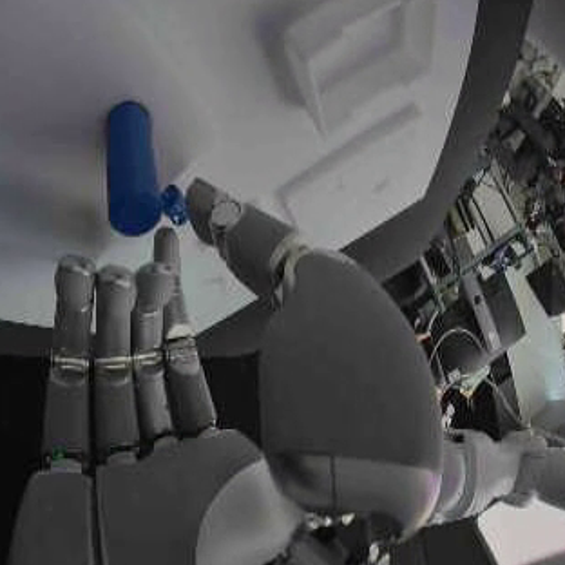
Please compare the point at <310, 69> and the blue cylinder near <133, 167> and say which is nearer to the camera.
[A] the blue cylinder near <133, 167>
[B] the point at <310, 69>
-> [A] the blue cylinder near <133, 167>
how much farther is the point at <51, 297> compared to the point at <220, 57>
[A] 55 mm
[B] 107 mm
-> [A] 55 mm
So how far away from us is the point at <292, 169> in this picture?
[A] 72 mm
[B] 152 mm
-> [B] 152 mm
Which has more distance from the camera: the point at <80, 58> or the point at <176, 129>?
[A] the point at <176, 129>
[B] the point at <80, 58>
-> [A] the point at <176, 129>
